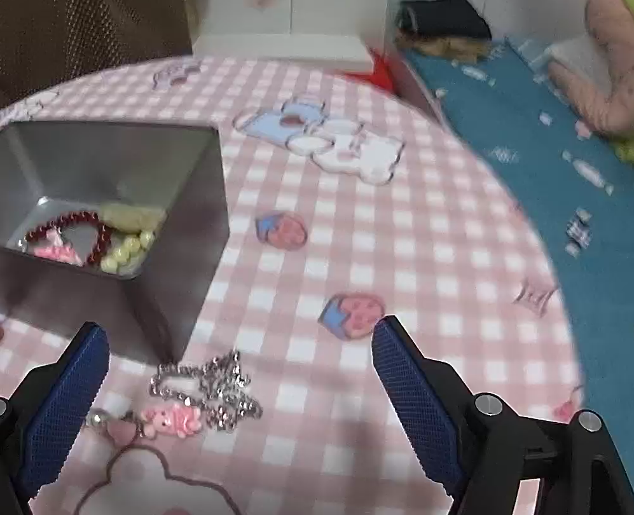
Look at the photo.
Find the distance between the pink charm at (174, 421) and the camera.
~14.9 centimetres
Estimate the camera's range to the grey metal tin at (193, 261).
~16.4 centimetres
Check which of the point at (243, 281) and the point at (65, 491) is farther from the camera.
the point at (243, 281)
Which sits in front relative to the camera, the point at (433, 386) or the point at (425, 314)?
the point at (433, 386)
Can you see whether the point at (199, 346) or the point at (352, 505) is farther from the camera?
the point at (199, 346)
